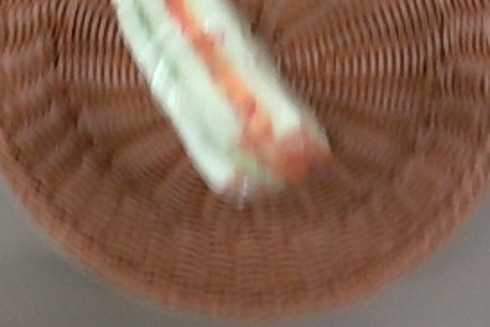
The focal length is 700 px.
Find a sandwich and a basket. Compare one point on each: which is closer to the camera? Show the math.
Sandwich: pixel (218, 69), depth ≈ 30.8 cm
Basket: pixel (429, 180), depth ≈ 40.1 cm
Comparison: 30.8 < 40.1
Closer: sandwich
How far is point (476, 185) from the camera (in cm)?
37.9
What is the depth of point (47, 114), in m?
0.395
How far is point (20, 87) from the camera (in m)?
0.378
